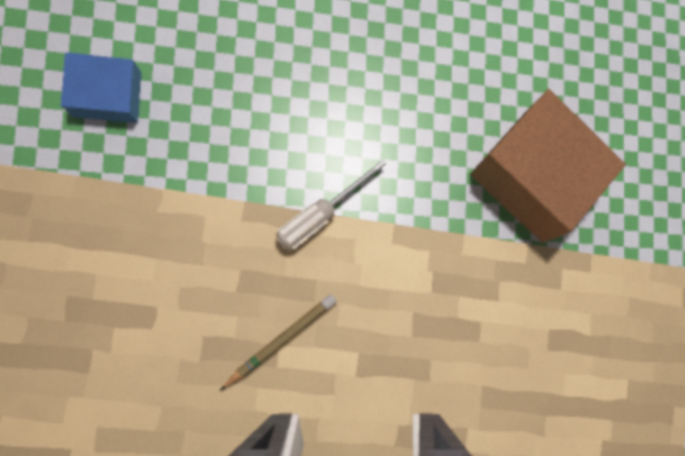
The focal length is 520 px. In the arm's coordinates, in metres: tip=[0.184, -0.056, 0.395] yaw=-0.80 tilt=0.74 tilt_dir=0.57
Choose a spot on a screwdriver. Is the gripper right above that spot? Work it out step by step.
Screwdriver: at (316, 214)
Going straight down, the gripper lands at: (322, 353)
Error right in the picture ≈ -0.006 m
Error up in the picture ≈ 0.104 m
Picture right, in the arm's axes = (cos(yaw), sin(yaw)) = (cos(-0.80), sin(-0.80)) = (0.697, -0.717)
Picture up, in the arm's axes = (-sin(yaw), cos(yaw)) = (0.717, 0.697)
Move = error right × picture right + error up × picture up = -0.006 × (0.697, -0.717) + 0.104 × (0.717, 0.697) = (0.070, 0.077) m
Goal = tip + move = (0.184, -0.056) + (0.070, 0.077) = (0.254, 0.021) m
Length of the move = √(0.070² + 0.077²) = 0.104 m
Lined up (within 0.02 m)? 0.104 ≥ 0.02, so no
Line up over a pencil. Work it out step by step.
Pencil: at (282, 339)
Going straight down, the gripper lands at: (322, 353)
Error right in the picture ≈ -0.030 m
Error up in the picture ≈ 0.011 m
Picture right, in the arm's axes = (cos(yaw), sin(yaw)) = (cos(-0.80), sin(-0.80)) = (0.697, -0.717)
Picture up, in the arm's axes = (-sin(yaw), cos(yaw)) = (0.717, 0.697)
Move = error right × picture right + error up × picture up = -0.030 × (0.697, -0.717) + 0.011 × (0.717, 0.697) = (-0.013, 0.029) m
Goal = tip + move = (0.184, -0.056) + (-0.013, 0.029) = (0.171, -0.027) m
Length of the move = √((-0.013)² + 0.029²) = 0.032 m
Already lined up (within 0.02 m)? 0.032 ≥ 0.02, so no
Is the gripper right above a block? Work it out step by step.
Block: at (100, 88)
Going straight down, the gripper lands at: (322, 353)
Error right in the picture ≈ -0.158 m
Error up in the picture ≈ 0.188 m
Picture right, in the arm's axes = (cos(yaw), sin(yaw)) = (cos(-0.80), sin(-0.80)) = (0.697, -0.717)
Picture up, in the arm's axes = (-sin(yaw), cos(yaw)) = (0.717, 0.697)
Move = error right × picture right + error up × picture up = -0.158 × (0.697, -0.717) + 0.188 × (0.717, 0.697) = (0.025, 0.244) m
Goal = tip + move = (0.184, -0.056) + (0.025, 0.244) = (0.209, 0.188) m
Length of the move = √(0.025² + 0.244²) = 0.245 m
Lined up (within 0.02 m)? 0.245 ≥ 0.02, so no
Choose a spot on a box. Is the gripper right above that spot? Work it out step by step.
Box: at (548, 169)
Going straight down, the gripper lands at: (322, 353)
Error right in the picture ≈ 0.165 m
Error up in the picture ≈ 0.140 m
Picture right, in the arm's axes = (cos(yaw), sin(yaw)) = (cos(-0.80), sin(-0.80)) = (0.697, -0.717)
Picture up, in the arm's axes = (-sin(yaw), cos(yaw)) = (0.717, 0.697)
Move = error right × picture right + error up × picture up = 0.165 × (0.697, -0.717) + 0.140 × (0.717, 0.697) = (0.215, -0.021) m
Goal = tip + move = (0.184, -0.056) + (0.215, -0.021) = (0.399, -0.077) m
Length of the move = √(0.215² + (-0.021)²) = 0.216 m
Lined up (within 0.02 m)? 0.216 ≥ 0.02, so no
